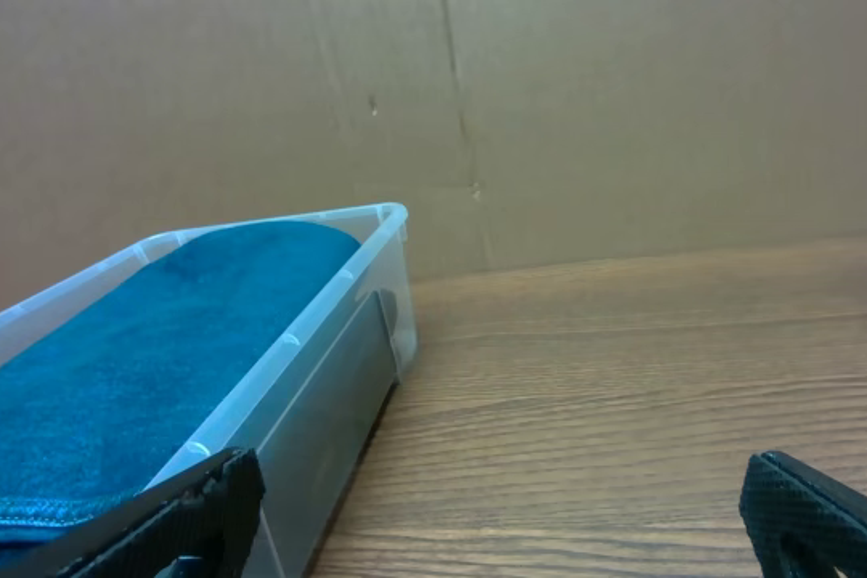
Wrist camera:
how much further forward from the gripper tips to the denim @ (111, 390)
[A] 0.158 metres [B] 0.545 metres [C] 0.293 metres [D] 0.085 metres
[A] 0.158 metres
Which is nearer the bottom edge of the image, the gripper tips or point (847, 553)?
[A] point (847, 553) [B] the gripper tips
[A] point (847, 553)
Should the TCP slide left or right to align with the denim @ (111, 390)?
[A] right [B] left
[B] left
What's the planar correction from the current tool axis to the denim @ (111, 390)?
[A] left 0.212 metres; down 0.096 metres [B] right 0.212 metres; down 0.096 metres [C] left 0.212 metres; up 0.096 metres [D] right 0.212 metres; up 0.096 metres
[A] left 0.212 metres; down 0.096 metres
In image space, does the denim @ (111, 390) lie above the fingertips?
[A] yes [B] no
[A] yes
